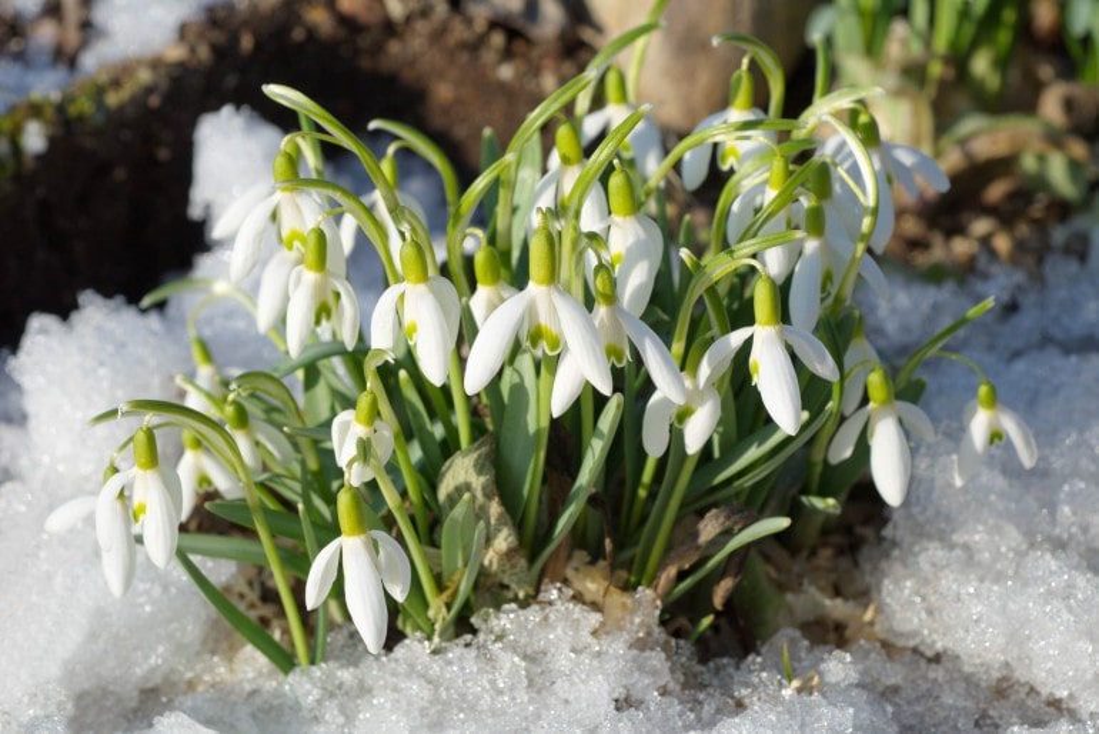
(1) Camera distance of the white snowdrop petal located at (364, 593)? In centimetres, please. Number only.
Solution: 38.8
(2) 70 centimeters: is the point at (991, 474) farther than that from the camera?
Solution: no
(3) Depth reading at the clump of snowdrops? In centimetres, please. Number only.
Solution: 43.9
